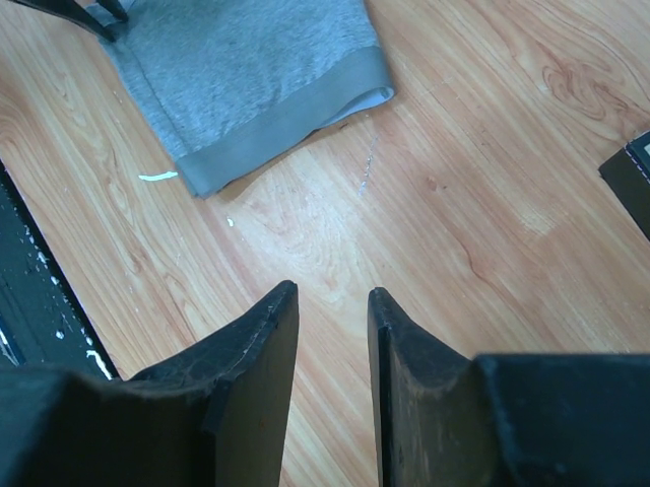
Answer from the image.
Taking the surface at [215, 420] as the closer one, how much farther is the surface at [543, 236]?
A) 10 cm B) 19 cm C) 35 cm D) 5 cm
B
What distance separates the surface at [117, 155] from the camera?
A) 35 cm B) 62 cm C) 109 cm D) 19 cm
A
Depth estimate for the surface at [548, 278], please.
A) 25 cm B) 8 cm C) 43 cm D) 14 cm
A
